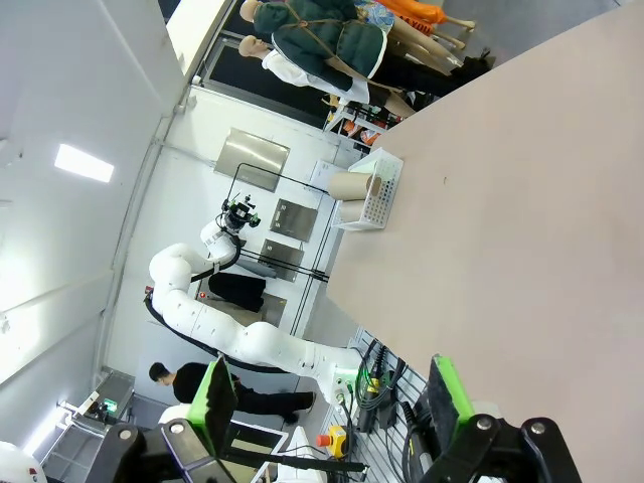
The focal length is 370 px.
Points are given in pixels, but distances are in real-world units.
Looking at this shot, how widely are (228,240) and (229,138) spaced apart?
9.599ft

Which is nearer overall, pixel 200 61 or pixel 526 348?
pixel 526 348

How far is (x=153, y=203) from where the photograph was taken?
3.82 m

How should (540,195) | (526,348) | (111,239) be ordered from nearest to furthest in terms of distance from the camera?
(526,348)
(540,195)
(111,239)

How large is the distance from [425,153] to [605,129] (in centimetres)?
50.4

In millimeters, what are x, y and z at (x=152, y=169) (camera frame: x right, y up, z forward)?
(-1970, 933, 3755)

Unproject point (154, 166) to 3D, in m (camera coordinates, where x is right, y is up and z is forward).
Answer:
(-1.964, 0.975, 3.789)

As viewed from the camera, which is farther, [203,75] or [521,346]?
[203,75]

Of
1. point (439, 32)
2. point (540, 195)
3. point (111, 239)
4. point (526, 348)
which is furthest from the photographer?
point (111, 239)

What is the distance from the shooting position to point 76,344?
298.9 cm

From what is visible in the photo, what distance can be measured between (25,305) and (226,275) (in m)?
2.29

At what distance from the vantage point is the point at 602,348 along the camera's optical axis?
0.28 metres

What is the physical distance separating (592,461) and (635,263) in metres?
0.20

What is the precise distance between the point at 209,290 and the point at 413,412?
354.1 cm

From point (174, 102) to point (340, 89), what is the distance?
97.95 inches

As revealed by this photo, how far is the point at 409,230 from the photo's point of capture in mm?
781

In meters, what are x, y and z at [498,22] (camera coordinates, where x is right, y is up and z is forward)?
(1.285, 1.708, 2.129)

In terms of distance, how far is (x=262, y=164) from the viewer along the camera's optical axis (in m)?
4.05

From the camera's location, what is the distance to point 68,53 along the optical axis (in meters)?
1.54

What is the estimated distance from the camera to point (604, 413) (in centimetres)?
24.8

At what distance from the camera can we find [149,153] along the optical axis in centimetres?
362.5

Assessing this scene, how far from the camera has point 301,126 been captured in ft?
13.60

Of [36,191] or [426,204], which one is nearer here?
[426,204]
